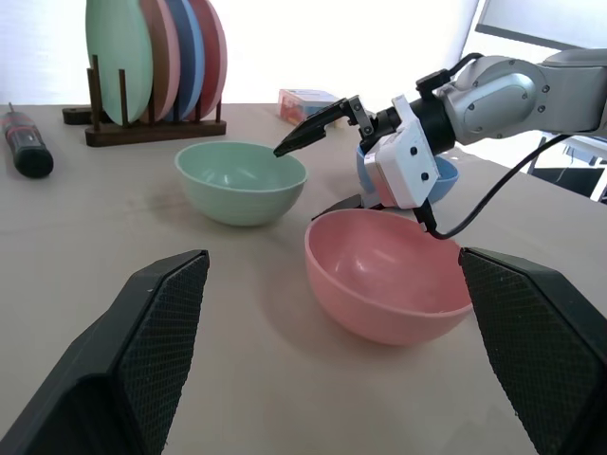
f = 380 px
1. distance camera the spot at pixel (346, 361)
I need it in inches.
Approximately 9.7 inches.
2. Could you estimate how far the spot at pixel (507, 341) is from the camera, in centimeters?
Approximately 8.0 centimeters.
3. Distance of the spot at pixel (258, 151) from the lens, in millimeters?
Approximately 428 millimeters.
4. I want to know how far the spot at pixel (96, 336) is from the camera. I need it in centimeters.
Approximately 6.2 centimeters.
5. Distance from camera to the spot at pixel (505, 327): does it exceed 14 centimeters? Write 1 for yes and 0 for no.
0
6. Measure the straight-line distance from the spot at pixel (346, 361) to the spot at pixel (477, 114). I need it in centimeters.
Approximately 21.2 centimeters.
